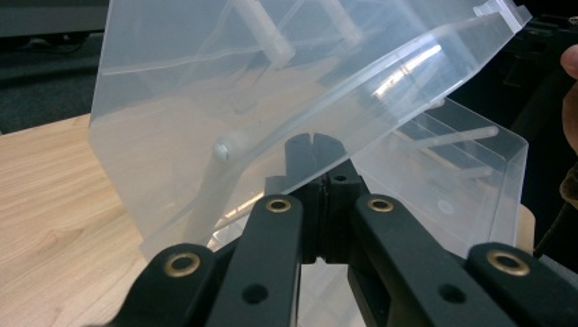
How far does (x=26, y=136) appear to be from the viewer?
1.183 feet

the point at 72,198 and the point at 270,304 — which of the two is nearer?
the point at 270,304

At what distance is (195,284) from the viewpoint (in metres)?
0.054

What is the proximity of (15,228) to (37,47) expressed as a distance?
1.921 meters

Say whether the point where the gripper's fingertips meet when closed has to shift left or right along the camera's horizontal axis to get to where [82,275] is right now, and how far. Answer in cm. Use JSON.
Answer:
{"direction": "left", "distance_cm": 19.0}

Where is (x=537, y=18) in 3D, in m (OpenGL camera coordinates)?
(0.235, 0.137, -0.278)

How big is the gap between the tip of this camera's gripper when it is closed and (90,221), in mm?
292

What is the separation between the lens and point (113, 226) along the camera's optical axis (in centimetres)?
30.4

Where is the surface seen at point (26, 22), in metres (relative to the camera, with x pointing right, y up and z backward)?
(-1.135, 0.611, -1.273)

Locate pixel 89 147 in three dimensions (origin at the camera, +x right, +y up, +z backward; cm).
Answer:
(-25.3, 2.0, -37.2)

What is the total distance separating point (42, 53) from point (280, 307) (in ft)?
7.068

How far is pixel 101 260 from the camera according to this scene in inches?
10.89

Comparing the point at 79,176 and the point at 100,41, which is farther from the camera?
the point at 100,41

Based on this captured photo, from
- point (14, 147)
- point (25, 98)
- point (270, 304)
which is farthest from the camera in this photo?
point (25, 98)

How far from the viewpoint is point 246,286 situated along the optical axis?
0.052 meters

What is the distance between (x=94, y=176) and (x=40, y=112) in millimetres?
1313

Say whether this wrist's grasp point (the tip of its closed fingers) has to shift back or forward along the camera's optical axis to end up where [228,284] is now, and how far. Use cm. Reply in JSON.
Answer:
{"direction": "back", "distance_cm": 5.5}

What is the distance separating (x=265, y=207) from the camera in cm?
7.7

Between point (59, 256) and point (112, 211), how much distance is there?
6.1 cm

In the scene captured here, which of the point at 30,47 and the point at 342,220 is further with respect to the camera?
the point at 30,47

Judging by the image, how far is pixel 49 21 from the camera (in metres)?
1.332

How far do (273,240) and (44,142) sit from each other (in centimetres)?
42.2

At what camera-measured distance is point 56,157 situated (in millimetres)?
350

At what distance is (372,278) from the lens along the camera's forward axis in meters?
0.074

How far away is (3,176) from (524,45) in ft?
1.692

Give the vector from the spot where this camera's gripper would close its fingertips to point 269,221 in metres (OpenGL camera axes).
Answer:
(-0.009, -0.019, 0.036)

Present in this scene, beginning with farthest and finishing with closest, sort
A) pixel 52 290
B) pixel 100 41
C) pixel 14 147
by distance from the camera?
pixel 100 41 → pixel 14 147 → pixel 52 290
